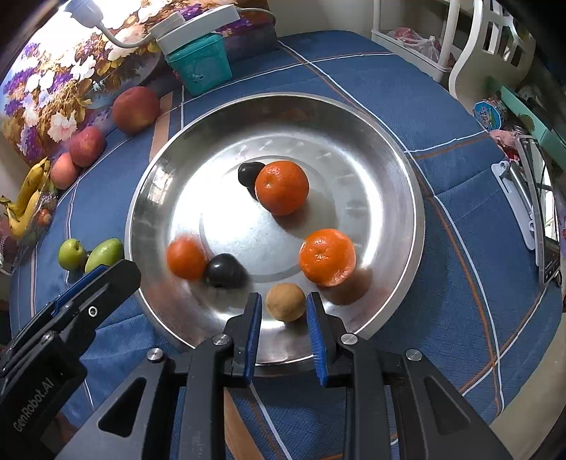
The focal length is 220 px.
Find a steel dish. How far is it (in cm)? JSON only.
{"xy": [389, 148], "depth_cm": 14.0}
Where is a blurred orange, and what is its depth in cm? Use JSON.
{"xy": [185, 258], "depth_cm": 14.2}
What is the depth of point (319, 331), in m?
0.08
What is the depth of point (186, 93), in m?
0.26
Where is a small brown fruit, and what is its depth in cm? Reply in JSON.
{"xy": [285, 301], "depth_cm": 12.3}
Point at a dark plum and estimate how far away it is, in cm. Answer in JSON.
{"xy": [224, 271], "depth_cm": 14.2}
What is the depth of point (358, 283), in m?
0.14
